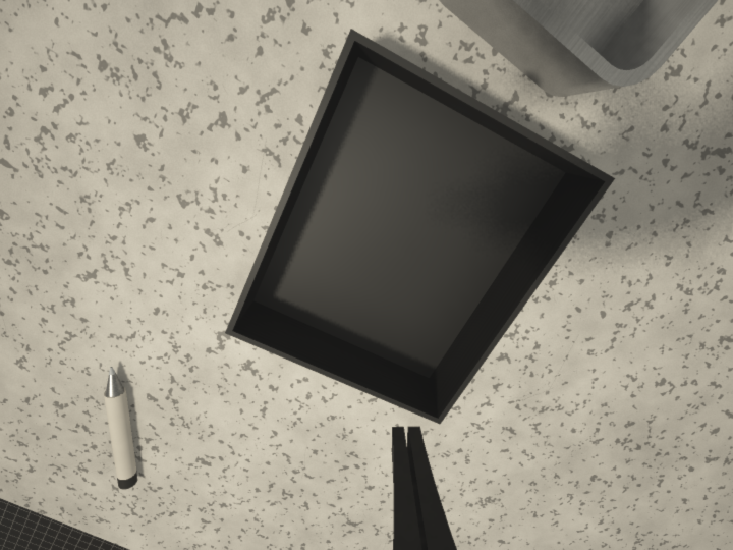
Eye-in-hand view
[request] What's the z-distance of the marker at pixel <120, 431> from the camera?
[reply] 31.4 centimeters
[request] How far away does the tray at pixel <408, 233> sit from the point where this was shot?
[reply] 26.2 centimeters
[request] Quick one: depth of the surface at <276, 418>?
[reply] 32.3 centimeters
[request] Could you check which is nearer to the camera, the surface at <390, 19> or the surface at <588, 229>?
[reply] the surface at <390, 19>
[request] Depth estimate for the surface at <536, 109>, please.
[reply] 23.6 centimeters
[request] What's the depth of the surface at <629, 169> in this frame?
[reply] 24.7 centimeters
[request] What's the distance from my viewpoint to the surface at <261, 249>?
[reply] 22.0 centimeters
